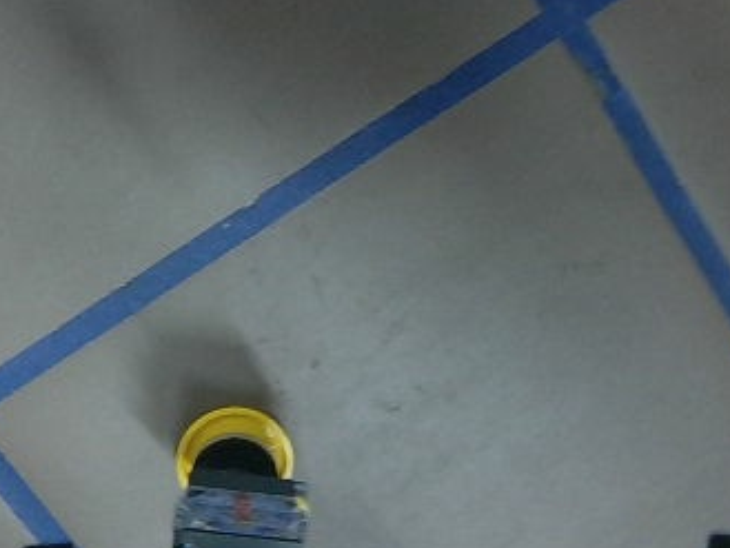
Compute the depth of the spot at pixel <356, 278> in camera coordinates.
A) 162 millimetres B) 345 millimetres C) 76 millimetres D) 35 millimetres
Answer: B)
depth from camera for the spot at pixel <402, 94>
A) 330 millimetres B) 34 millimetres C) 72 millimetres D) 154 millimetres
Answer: A)
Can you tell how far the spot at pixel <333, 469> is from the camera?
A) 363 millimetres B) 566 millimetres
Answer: A)
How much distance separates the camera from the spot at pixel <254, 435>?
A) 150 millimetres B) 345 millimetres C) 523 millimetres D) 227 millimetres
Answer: B)
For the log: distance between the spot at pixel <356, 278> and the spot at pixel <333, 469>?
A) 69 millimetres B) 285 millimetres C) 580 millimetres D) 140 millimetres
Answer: A)
